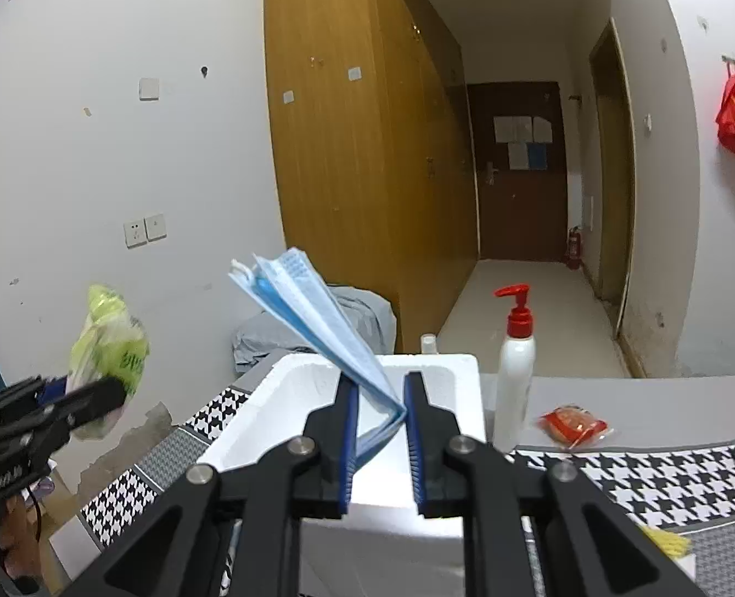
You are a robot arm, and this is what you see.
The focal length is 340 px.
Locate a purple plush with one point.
Not in this picture

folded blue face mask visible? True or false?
True

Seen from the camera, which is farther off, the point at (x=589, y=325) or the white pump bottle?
point at (x=589, y=325)

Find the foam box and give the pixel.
(x=292, y=409)

